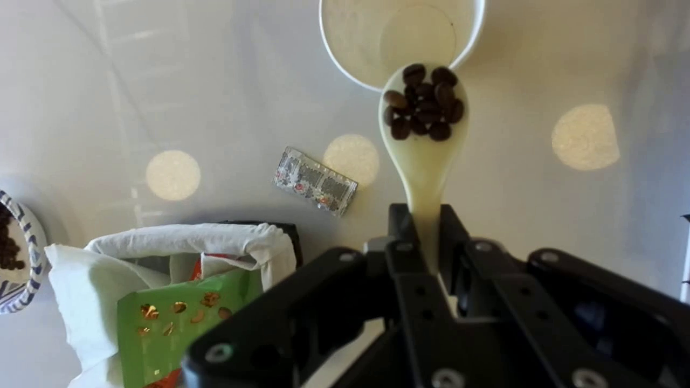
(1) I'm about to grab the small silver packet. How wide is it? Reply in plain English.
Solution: Roughly 3.5 cm.
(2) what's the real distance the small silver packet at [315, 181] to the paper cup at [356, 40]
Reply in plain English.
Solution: 13.2 cm
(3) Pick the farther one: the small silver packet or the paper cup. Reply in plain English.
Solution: the small silver packet
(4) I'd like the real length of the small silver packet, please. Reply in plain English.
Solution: That's around 7.5 cm.
